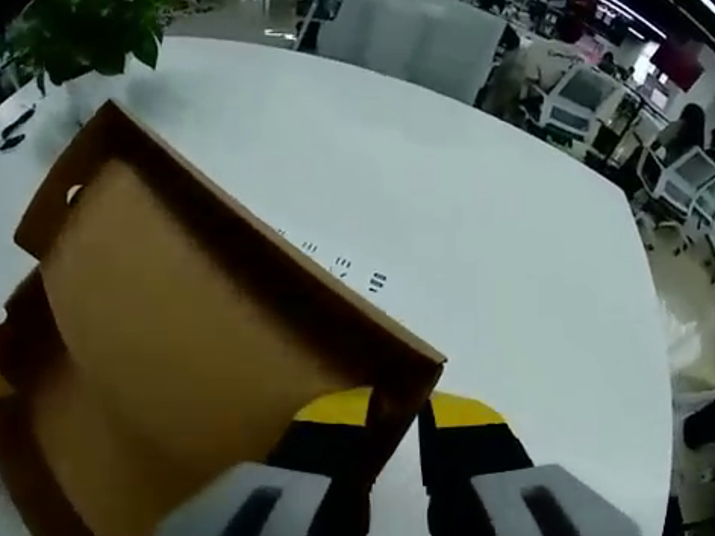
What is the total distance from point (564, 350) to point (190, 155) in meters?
0.580

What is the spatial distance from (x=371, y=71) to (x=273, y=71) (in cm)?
25.2

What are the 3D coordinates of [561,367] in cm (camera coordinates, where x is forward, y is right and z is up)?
(30.4, 23.3, -12.0)

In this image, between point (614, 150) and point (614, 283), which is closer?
point (614, 283)

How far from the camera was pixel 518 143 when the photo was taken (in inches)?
24.01

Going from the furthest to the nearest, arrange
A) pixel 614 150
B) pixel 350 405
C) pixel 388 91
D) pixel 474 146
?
pixel 614 150, pixel 388 91, pixel 474 146, pixel 350 405

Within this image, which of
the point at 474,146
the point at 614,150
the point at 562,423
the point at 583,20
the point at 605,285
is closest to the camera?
the point at 562,423

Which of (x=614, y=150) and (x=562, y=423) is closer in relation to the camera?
(x=562, y=423)

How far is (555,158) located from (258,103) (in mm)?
661

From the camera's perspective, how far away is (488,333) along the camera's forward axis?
321 millimetres

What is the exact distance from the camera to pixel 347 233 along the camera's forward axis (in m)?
0.371

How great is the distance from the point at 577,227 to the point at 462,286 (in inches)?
11.93

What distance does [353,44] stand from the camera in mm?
760

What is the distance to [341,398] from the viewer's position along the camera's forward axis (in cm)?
10.1

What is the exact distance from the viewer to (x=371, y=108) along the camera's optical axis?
575 millimetres

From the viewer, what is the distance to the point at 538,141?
644mm

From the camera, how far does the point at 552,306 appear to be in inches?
13.96

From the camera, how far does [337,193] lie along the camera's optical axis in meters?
0.410

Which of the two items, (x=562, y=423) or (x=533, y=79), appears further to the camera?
(x=533, y=79)

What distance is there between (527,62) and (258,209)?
2356 millimetres

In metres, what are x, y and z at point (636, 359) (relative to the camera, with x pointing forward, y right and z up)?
(0.317, 0.400, -0.144)

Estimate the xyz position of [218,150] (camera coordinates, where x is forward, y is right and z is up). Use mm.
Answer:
(429, -213, 173)

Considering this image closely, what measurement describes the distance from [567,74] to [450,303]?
2.110 metres
